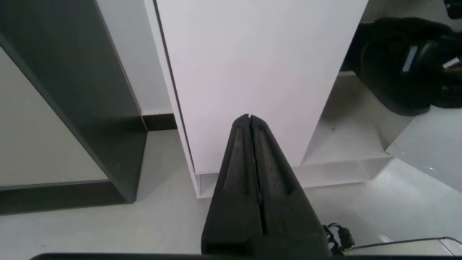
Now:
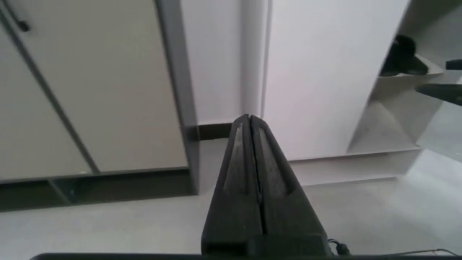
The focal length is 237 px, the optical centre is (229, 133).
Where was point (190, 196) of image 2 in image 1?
[125, 203]
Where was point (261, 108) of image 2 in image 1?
[182, 118]
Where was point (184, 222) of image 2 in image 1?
[113, 236]
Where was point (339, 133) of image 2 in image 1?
[291, 144]
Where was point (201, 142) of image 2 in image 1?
[148, 133]
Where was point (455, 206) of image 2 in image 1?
[422, 218]
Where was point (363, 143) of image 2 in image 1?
[326, 148]
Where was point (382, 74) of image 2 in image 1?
[349, 72]
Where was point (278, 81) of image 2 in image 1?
[195, 87]
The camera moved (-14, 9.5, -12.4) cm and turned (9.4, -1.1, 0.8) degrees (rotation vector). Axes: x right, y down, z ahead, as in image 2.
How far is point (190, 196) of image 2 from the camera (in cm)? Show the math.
Same point in image 1: (125, 203)
Lens distortion: small
With the camera's turn undone = (125, 203) rotated by (-9.4, 1.1, -0.8) degrees = (125, 249)
Parallax in x = 125 − 190 = -65 px
Pixels from centre = 125 − 229 = -104 px
Depth = (focal length × move right − pixels from centre × move ahead) / parallax = (237 × (-14) − (-104) × (-12.4)) / (-65) = (-3318 − 1289.6) / (-65) = -4607.6 / (-65) = 70.9 cm
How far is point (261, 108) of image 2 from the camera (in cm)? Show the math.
Same point in image 1: (182, 118)
Lens distortion: small
With the camera's turn undone = (182, 118) rotated by (-9.4, 1.1, -0.8) degrees = (187, 158)
Parallax in x = 187 − 261 = -74 px
Pixels from centre = 187 − 229 = -42 px
Depth = (focal length × move right − pixels from centre × move ahead) / parallax = (237 × (-14) − (-42) × (-12.4)) / (-74) = (-3318 − 520.8) / (-74) = -3838.8 / (-74) = 51.9 cm
